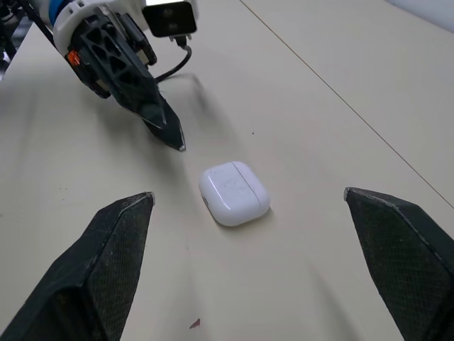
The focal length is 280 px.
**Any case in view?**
yes

